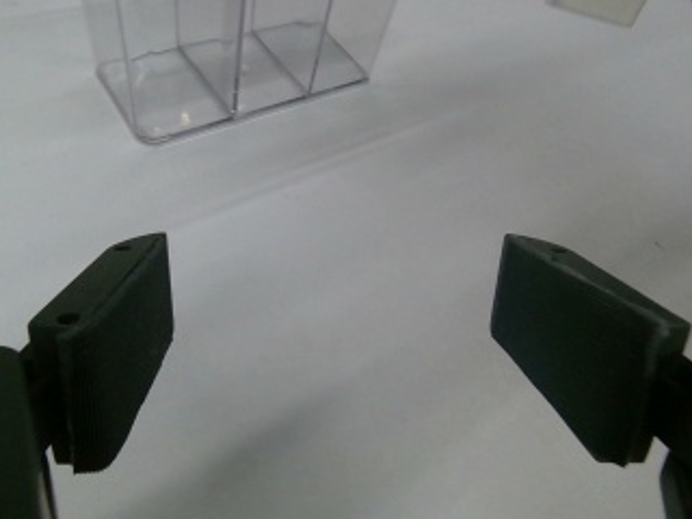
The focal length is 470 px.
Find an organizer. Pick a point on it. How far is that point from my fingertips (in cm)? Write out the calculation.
Where the fingertips would meet: at (342, 291), depth ≈ 11.4 cm
Organizer: at (206, 61), depth ≈ 18.0 cm
Forward = object depth - fingertip depth = 18.0 - 11.4 = 6.6 cm
Right of the fingertips ≈ -4.7 cm
Down from the fingertips ≈ -8.4 cm
Straight-line distance = √(forward² + right² + down²) = √(6.6² + (-4.7)² + (-8.4)²) = 11.7 cm
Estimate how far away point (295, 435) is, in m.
0.14
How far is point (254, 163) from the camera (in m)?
0.20
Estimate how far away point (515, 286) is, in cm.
9.8
